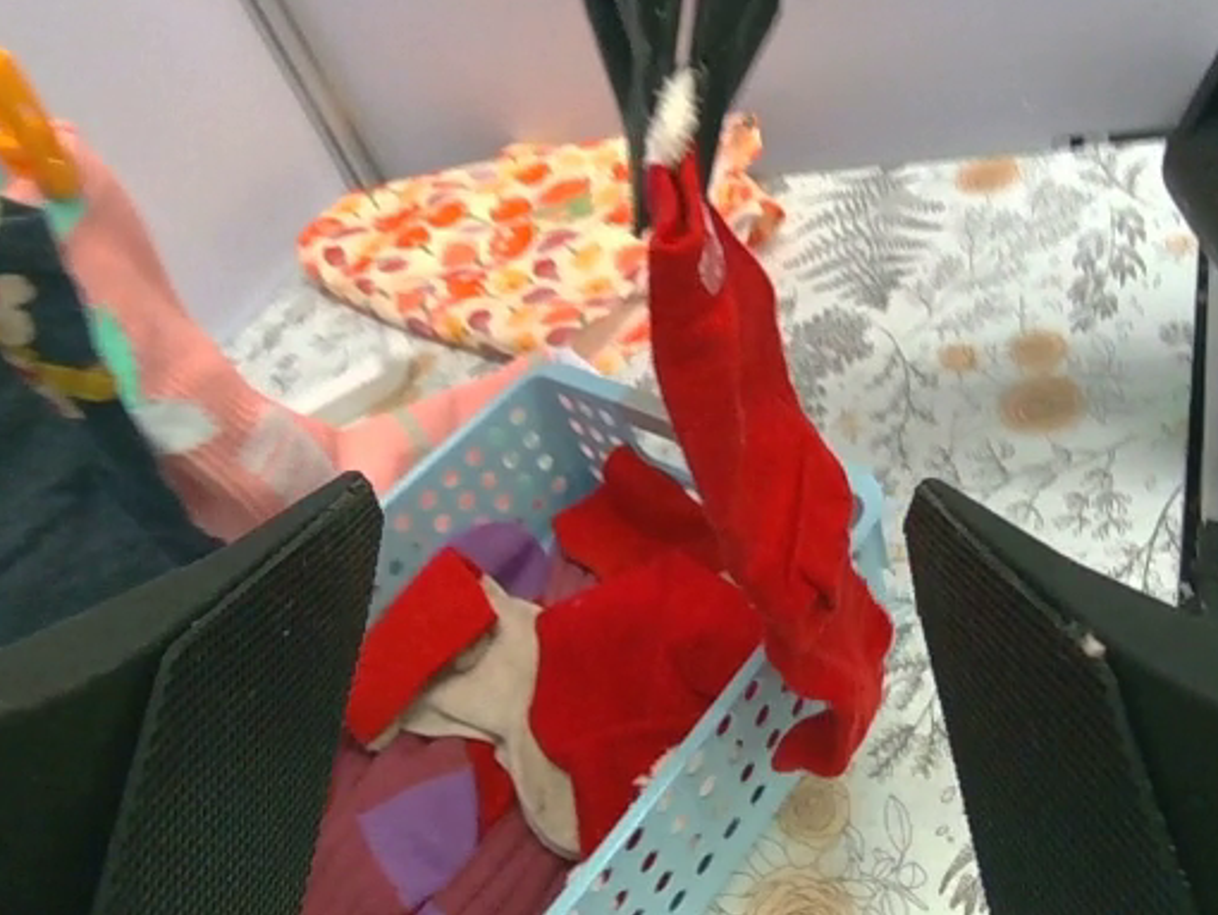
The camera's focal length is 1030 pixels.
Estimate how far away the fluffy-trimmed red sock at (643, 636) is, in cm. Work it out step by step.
True size ≈ 9.5 cm
Edges: (548, 755), (701, 565)
Size in pixels = √((701 − 548)² + (755 − 565)²) = 244 px
Distance from the camera = focal length × true size ÷ size in pixels = 1030 × 9.5 ÷ 244 = 40.1 cm
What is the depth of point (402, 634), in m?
0.440
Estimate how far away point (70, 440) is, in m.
0.325
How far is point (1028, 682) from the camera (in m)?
0.102
